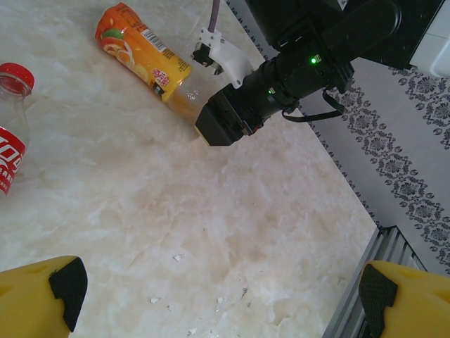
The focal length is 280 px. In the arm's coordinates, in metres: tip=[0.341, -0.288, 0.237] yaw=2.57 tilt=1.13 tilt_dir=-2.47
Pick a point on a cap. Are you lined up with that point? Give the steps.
Cap: pixel (11, 68)
Going straight down, the gripper lands at: (84, 316)
Offset right in the image ≈ -0.127 m
Offset up in the image ≈ 0.196 m
Image right, in the arm's axes = (cos(yaw), sin(yaw)) = (cos(2.57), sin(2.57)) = (-0.841, 0.541)
Image up, in the arm's axes = (-sin(yaw), cos(yaw)) = (-0.541, -0.841)
Move = offset right × image right + offset up × image up = -0.127 × (-0.841, 0.541) + 0.196 × (-0.541, -0.841) = (0.001, -0.234) m
Target = tip + move = (0.341, -0.288) + (0.001, -0.234) = (0.342, -0.522) m
Length of the move = √(0.001² + (-0.234)²) = 0.234 m
Lined up (within 0.02 m)? 0.234 ≥ 0.02, so no
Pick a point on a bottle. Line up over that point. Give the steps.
Bottle: pixel (122, 35)
Going straight down, the gripper lands at: (84, 316)
Offset right in the image ≈ -0.048 m (as if seen from straight overhead; perspective puts the point's pixel right of the landing spot)
Offset up in the image ≈ 0.307 m
Image right, in the arm's axes = (cos(yaw), sin(yaw)) = (cos(2.57), sin(2.57)) = (-0.841, 0.541)
Image up, in the arm's axes = (-sin(yaw), cos(yaw)) = (-0.541, -0.841)
Move = offset right × image right + offset up × image up = -0.048 × (-0.841, 0.541) + 0.307 × (-0.541, -0.841) = (-0.126, -0.284) m
Target = tip + move = (0.341, -0.288) + (-0.126, -0.284) = (0.215, -0.572) m
Length of the move = √((-0.126)² + (-0.284)²) = 0.311 m
Lined up before the move (within 0.02 m)? 0.311 ≥ 0.02, so no
